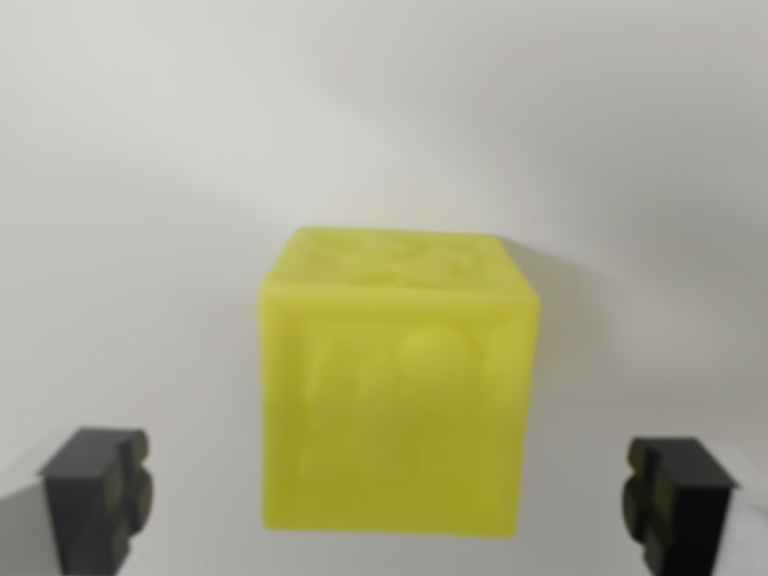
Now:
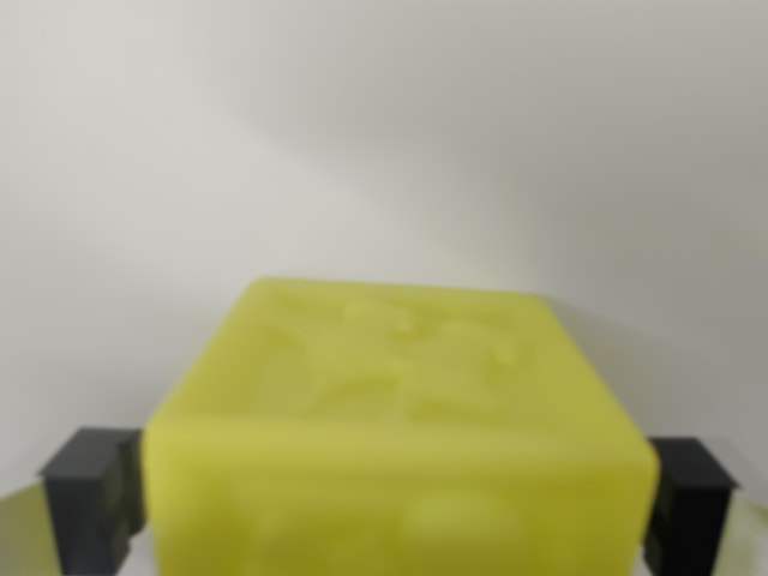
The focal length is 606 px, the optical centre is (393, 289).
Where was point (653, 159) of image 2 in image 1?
[565, 136]
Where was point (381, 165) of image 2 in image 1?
[382, 143]
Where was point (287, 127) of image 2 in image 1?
[319, 119]
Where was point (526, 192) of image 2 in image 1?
[480, 160]
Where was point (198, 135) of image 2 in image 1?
[259, 125]
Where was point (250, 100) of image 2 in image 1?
[294, 101]
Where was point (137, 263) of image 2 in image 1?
[217, 214]
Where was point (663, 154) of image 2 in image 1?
[571, 132]
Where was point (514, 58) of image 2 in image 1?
[469, 70]
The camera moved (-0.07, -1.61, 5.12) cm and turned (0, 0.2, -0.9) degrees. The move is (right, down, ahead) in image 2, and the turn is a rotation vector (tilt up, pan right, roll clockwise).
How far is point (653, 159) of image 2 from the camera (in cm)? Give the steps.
Match in image 1: (565, 136)
Lens distortion: small
With the camera's turn undone = (565, 136) rotated by (0, -0.2, 0.9) degrees = (565, 139)
Disparity in x = 565 - 653 = -88 px
Pixels from centre = 565 - 393 = 172 px
Depth = (focal length × move right - pixels from centre × move ahead) / disparity = (606 × (-0.07) - 172 × 5.12) / (-88) = (-42.42 - 880.64) / (-88) = -923.06 / (-88) = 10.5 cm
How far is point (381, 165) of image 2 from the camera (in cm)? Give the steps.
Match in image 1: (382, 143)
Lens distortion: small
With the camera's turn undone = (382, 143) rotated by (0, -0.2, 0.9) degrees = (382, 143)
Disparity in y = 143 - 165 = -22 px
Pixels from centre = 143 - 289 = -146 px
Depth = (focal length × move down - pixels from centre × move ahead) / disparity = (606 × (-1.61) - (-146) × 5.12) / (-22) = (-975.66 - (-747.52)) / (-22) = -228.14 / (-22) = 10.4 cm
